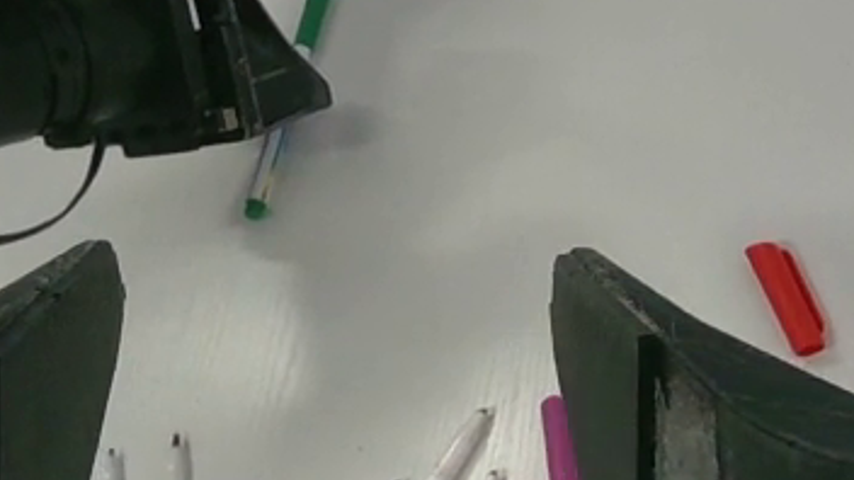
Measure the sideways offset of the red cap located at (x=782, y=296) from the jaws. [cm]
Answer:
right 14.5
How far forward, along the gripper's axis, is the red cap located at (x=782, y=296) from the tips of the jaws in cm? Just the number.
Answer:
8.9
